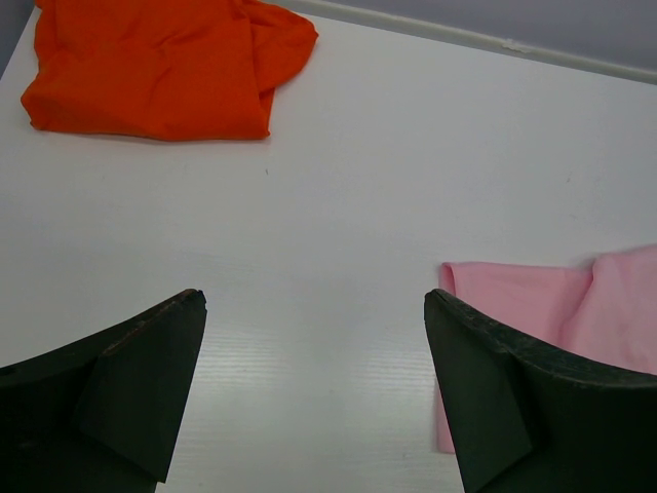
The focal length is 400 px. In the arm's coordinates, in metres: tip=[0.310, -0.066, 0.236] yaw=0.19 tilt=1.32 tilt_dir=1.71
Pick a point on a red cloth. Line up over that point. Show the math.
Red cloth: at (158, 69)
Where the gripper would land: (281, 375)
Error right in the picture ≈ -0.140 m
Error up in the picture ≈ 0.293 m
Picture right, in the arm's axes = (cos(yaw), sin(yaw)) = (cos(0.19), sin(0.19)) = (0.982, 0.189)
Picture up, in the arm's axes = (-sin(yaw), cos(yaw)) = (-0.189, 0.982)
Move = error right × picture right + error up × picture up = -0.140 × (0.982, 0.189) + 0.293 × (-0.189, 0.982) = (-0.193, 0.261) m
Target = tip + move = (0.310, -0.066) + (-0.193, 0.261) = (0.117, 0.195) m
Distance to move = √((-0.193)² + 0.261²) = 0.325 m
Lined up before the move (within 0.02 m)? 0.325 ≥ 0.02, so no
